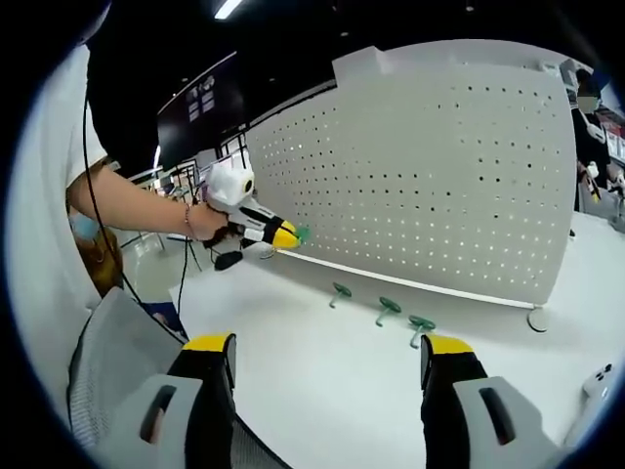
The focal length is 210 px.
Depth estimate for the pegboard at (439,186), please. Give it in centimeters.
26.3 centimeters.
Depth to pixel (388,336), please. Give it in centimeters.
26.9 centimeters.
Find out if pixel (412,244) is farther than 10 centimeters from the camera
Yes.
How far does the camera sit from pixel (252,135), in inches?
19.3 inches.
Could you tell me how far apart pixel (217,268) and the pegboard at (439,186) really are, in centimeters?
61.8 centimeters.
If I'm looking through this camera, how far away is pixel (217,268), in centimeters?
58.0 centimeters.
